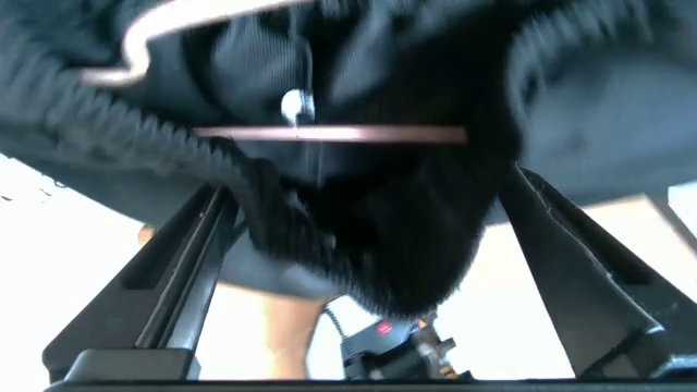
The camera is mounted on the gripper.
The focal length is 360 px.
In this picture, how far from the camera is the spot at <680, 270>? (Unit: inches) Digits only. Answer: 44.4
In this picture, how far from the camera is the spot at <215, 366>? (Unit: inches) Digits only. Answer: 44.2
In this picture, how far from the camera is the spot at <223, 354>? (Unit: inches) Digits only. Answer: 44.5
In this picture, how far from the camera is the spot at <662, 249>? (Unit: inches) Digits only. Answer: 44.5
